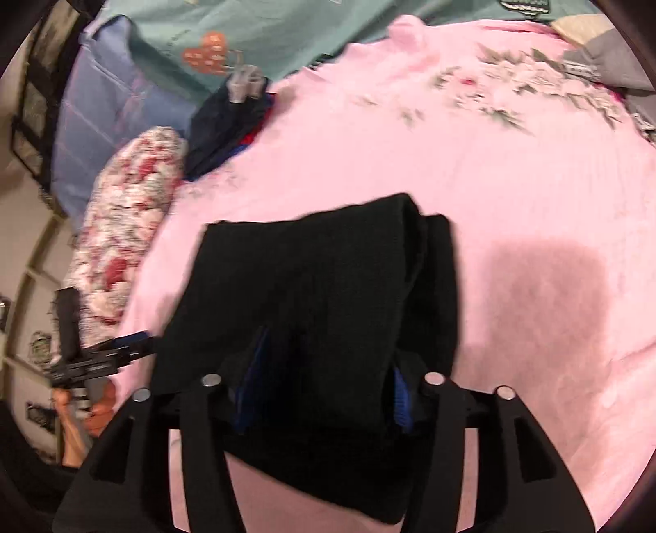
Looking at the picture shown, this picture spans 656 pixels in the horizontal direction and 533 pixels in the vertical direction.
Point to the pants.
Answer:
(311, 287)

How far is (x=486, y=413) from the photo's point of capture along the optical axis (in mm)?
61

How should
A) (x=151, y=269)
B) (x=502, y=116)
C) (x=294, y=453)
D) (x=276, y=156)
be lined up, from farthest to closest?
(x=151, y=269)
(x=276, y=156)
(x=502, y=116)
(x=294, y=453)

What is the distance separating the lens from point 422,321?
0.411ft

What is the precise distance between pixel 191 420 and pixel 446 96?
1.133ft

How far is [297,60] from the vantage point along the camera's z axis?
432mm

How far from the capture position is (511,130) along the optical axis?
0.160 meters

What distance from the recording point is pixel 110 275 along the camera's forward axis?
405 mm

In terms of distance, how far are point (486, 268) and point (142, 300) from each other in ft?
1.737

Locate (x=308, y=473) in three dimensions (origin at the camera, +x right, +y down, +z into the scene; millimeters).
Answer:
(-10, 120, 110)

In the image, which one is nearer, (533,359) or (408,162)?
(533,359)

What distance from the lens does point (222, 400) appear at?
6.6cm

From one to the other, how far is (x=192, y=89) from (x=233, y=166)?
392 millimetres

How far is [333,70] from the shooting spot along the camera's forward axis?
1.227ft

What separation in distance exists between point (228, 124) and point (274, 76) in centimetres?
25.9

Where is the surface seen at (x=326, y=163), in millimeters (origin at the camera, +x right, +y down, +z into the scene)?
(2, -116, 268)

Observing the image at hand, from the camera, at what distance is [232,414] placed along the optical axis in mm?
61

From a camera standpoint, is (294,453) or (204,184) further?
(204,184)
